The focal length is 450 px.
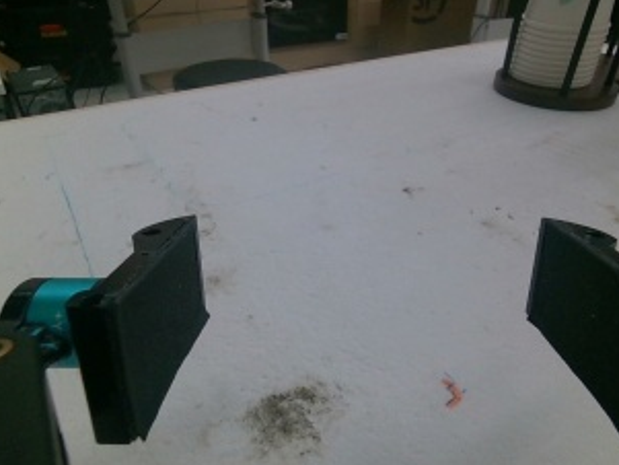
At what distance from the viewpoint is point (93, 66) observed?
221.8 centimetres

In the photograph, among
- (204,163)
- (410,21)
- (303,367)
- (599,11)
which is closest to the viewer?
(303,367)

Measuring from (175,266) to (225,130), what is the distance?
0.871 ft

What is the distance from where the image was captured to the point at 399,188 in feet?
0.869

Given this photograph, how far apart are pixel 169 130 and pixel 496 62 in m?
0.382

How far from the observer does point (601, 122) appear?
1.147ft

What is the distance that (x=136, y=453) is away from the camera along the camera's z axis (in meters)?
0.134

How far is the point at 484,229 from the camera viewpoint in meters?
0.227

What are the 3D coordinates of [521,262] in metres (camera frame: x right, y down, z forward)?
(0.099, 0.014, 0.205)

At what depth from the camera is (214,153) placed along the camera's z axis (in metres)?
0.307

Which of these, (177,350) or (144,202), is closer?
(177,350)

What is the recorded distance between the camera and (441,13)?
7.606 ft

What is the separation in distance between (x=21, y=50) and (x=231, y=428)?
260.7 centimetres

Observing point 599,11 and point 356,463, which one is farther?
point 599,11

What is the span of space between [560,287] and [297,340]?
0.326 ft

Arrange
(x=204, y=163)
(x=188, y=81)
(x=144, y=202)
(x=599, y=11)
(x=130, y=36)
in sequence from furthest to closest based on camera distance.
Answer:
1. (x=130, y=36)
2. (x=188, y=81)
3. (x=599, y=11)
4. (x=204, y=163)
5. (x=144, y=202)

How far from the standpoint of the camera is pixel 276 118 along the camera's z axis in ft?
1.180

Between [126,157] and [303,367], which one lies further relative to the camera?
[126,157]

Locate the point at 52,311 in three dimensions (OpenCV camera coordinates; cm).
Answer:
(-4.5, 1.4, 7.9)

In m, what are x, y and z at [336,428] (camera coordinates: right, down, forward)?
(0.008, 0.062, 0.139)

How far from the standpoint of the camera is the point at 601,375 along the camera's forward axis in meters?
0.081

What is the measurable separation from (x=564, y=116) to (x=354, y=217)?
0.240 meters

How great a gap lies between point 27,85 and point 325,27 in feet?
5.728
